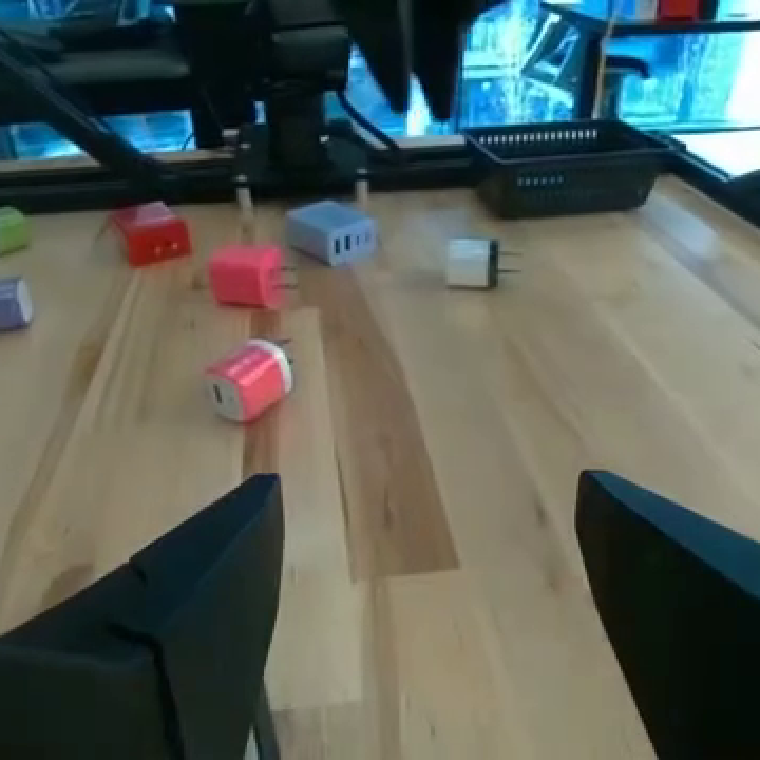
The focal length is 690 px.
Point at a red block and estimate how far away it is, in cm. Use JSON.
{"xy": [150, 229], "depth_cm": 51.1}
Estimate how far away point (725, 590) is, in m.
0.070
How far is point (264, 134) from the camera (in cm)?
71.4
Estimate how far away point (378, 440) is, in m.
0.339
